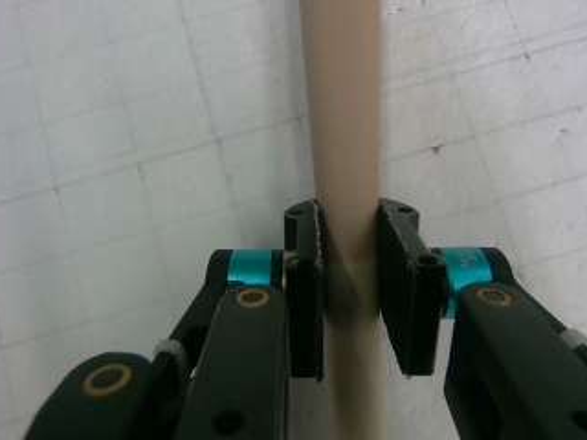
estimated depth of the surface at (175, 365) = 2.4 inches.
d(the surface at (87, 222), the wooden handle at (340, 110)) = 3.1 inches.
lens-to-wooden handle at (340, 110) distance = 3.4 inches.
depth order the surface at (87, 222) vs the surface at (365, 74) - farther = The surface at (87, 222).
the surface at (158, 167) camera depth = 4.6 inches.
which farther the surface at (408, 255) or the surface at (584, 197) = The surface at (584, 197).
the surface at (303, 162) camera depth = 4.5 inches.
